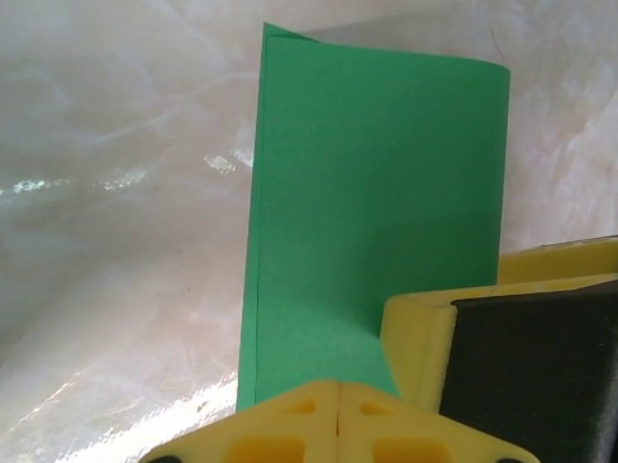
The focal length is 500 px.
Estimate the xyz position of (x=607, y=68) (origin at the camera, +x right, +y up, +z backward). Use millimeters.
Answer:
(173, 94, -276)

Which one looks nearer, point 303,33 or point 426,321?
point 426,321

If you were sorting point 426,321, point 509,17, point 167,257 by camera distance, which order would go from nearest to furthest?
point 426,321 → point 167,257 → point 509,17

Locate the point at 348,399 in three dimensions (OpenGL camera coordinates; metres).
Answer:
(0.007, -0.028, -0.082)

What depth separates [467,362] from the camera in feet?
0.318

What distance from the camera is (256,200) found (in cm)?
13.5

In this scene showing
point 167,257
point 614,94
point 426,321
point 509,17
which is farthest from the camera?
point 614,94

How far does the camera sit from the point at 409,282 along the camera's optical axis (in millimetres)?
121

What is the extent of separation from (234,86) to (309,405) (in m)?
0.084

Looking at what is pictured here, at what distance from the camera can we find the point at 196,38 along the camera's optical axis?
0.123 m

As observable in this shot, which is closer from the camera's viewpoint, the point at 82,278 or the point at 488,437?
the point at 488,437

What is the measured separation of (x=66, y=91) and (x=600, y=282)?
0.121m

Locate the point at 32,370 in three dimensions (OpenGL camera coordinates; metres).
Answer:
(-0.058, -0.029, -0.108)

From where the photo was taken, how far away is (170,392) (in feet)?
0.420

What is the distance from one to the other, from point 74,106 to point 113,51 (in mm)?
15

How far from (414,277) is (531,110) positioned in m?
0.147

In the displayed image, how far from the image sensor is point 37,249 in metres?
0.106

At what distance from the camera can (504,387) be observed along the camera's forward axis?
0.096 meters

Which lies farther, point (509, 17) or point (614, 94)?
point (614, 94)

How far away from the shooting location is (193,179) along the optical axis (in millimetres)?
126

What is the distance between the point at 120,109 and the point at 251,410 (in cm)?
7.3

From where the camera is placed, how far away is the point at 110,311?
11.7cm

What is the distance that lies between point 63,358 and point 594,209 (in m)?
0.282
